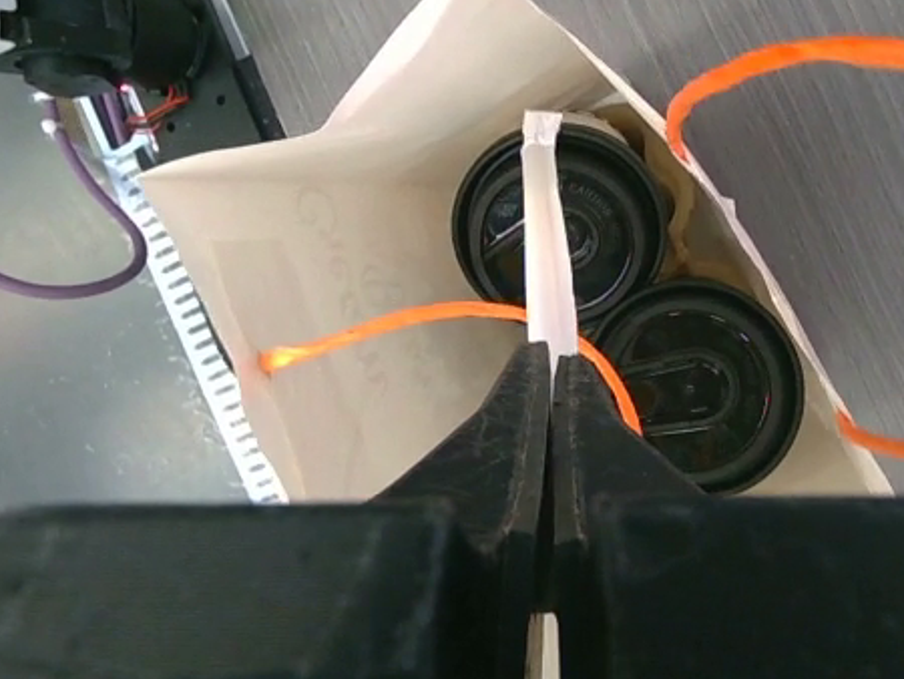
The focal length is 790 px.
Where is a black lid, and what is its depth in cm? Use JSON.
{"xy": [708, 364], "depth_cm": 30.7}
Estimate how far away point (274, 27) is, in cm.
48.4
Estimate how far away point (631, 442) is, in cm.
9.4
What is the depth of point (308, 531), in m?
0.033
